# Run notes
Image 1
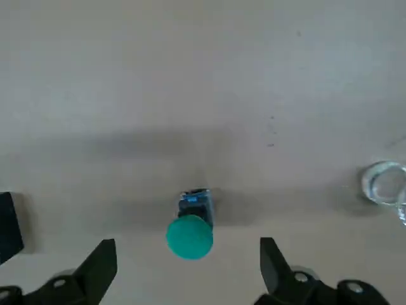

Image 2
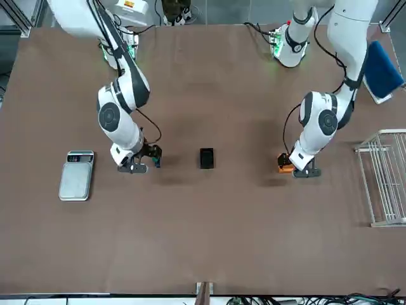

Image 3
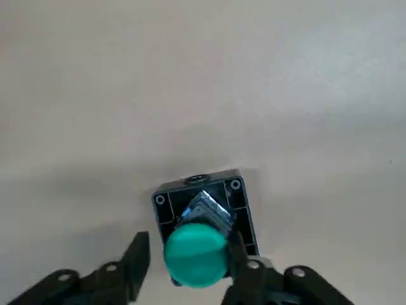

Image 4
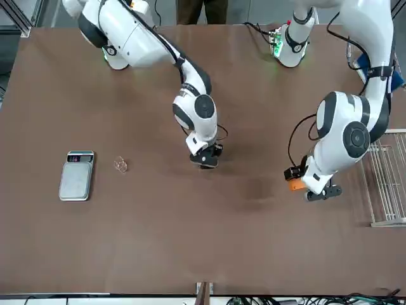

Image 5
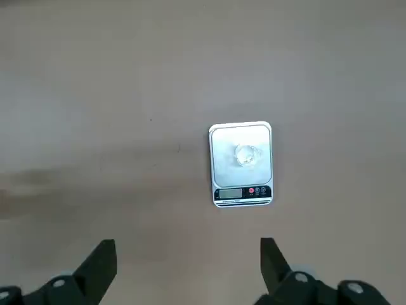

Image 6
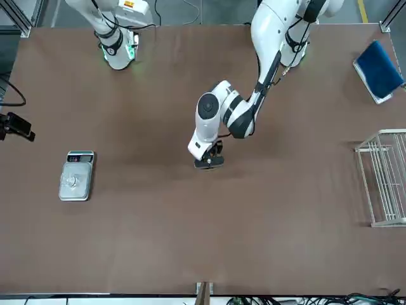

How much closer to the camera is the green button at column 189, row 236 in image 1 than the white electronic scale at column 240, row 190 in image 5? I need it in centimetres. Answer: 39 centimetres.
